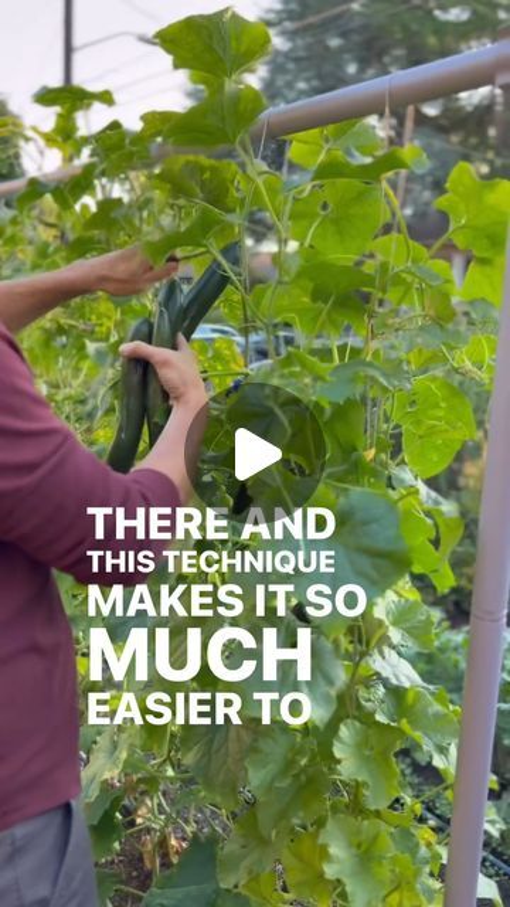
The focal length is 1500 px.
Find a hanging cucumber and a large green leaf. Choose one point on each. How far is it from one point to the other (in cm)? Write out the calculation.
Hanging cucumber: at (167, 342), depth: about 238.7 cm
Large green leaf: at (216, 44), depth: about 219.0 cm
Difference in the image plane: about 42.8 cm
Depth difference = 238.7 - 219.0 = 19.7 cm
Distance = sqrt(difference in the image plane^2 + depth difference^2) = sqrt(42.8^2 + 19.7^2) = 47.1 cm
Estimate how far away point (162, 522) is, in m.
2.191
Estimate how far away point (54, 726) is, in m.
2.277
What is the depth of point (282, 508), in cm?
223.5
